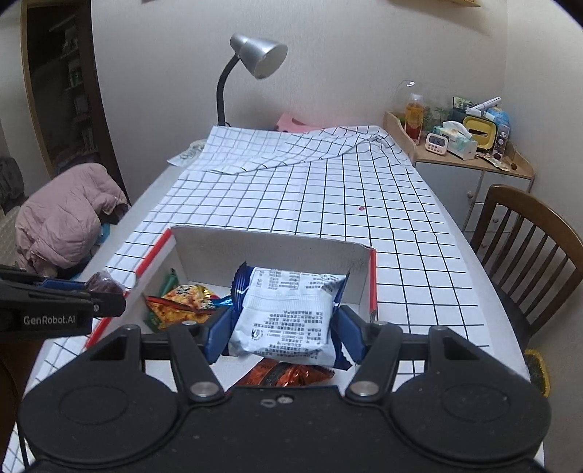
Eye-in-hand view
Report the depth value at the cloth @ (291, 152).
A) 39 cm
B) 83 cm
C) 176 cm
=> B
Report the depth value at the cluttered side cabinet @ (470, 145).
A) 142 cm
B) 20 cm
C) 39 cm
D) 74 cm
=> D
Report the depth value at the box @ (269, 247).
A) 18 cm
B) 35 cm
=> B
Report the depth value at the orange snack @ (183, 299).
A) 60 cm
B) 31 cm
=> B
